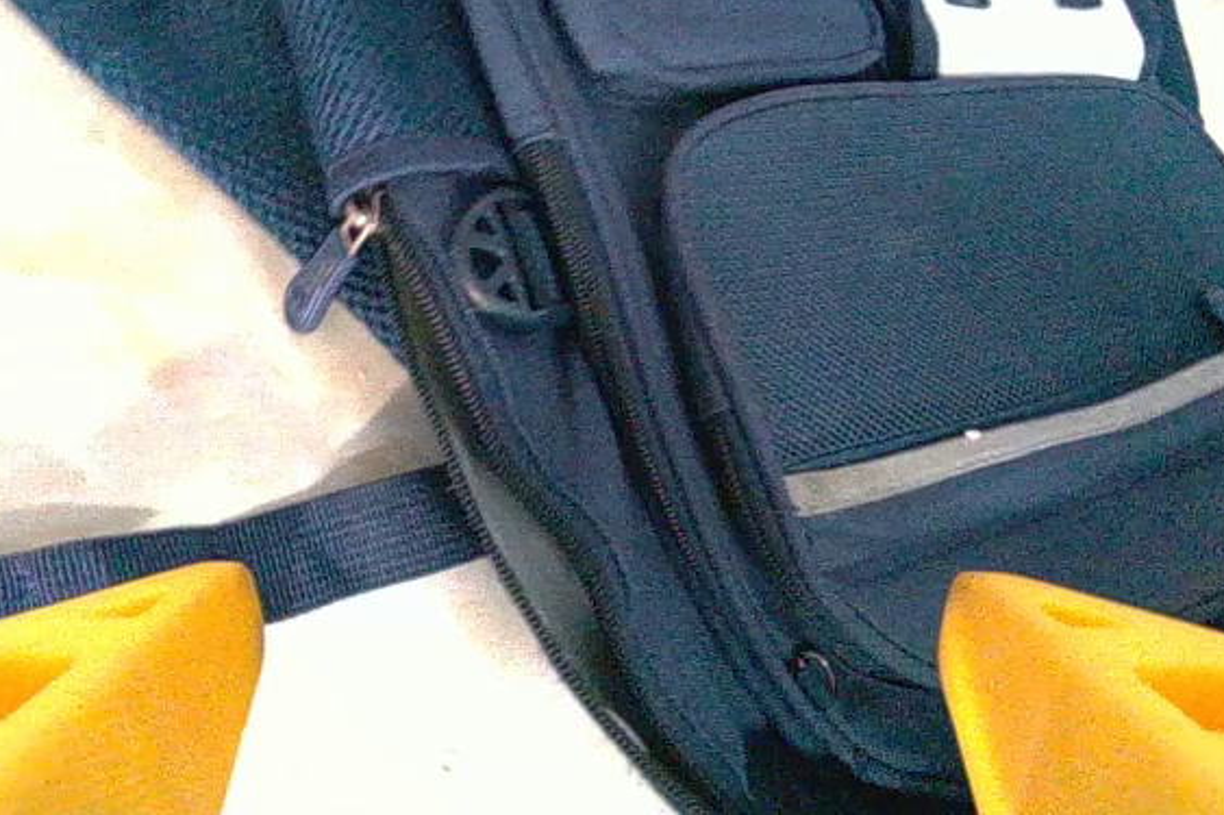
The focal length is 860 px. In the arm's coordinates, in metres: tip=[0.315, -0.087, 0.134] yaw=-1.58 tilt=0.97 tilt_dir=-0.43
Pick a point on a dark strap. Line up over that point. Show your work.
Dark strap: pixel (316, 553)
Where the gripper would land: (326, 633)
Offset right in the picture ≈ -0.005 m
Offset up in the picture ≈ 0.017 m
Picture right, in the arm's axes = (cos(yaw), sin(yaw)) = (cos(-1.58), sin(-1.58)) = (-0.009, -1.000)
Picture up, in the arm's axes = (-sin(yaw), cos(yaw)) = (1.000, -0.009)
Move = offset right · picture right + offset up · picture up = -0.005 · (-0.009, -1.000) + 0.017 · (1.000, -0.009) = (0.017, 0.005) m
New position = tip + move = (0.315, -0.087) + (0.017, 0.005) = (0.332, -0.082) m
Length of the move = √(0.017² + 0.005²) = 0.018 m
Already lined up (within 0.02 m)? 0.018 < 0.02, so yes
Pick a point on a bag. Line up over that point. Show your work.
Bag: pixel (829, 266)
Where the gripper would land: (326, 633)
Offset right in the picture ≈ 0.099 m
Offset up in the picture ≈ 0.088 m
Picture right, in the arm's axes = (cos(yaw), sin(yaw)) = (cos(-1.58), sin(-1.58)) = (-0.009, -1.000)
Picture up, in the arm's axes = (-sin(yaw), cos(yaw)) = (1.000, -0.009)
Move = offset right · picture right + offset up · picture up = 0.099 · (-0.009, -1.000) + 0.088 · (1.000, -0.009) = (0.087, -0.100) m
New position = tip + move = (0.315, -0.087) + (0.087, -0.100) = (0.402, -0.187) m
Length of the move = √(0.087² + (-0.100)²) = 0.133 m
Already lined up (within 0.02 m)? 0.133 ≥ 0.02, so no
